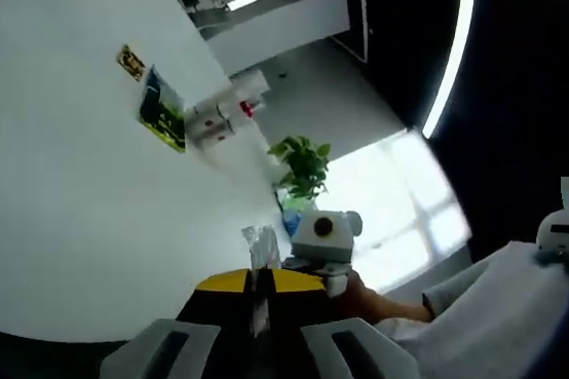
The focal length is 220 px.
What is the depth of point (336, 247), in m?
0.228
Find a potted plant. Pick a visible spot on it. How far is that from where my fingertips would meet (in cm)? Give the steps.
Where the fingertips would meet: pixel (257, 254), depth ≈ 12.4 cm
Potted plant: pixel (306, 159), depth ≈ 114.8 cm
Ahead = object depth - fingertip depth = 114.8 - 12.4 = 102.4 cm
Right of the fingertips ≈ 24.3 cm
Down from the fingertips ≈ -11.0 cm
Total distance = √(ahead² + right² + down²) = √(102.4² + 24.3² + (-11.0)²) = 105.8 cm
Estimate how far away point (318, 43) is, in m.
3.465
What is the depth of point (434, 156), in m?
2.140
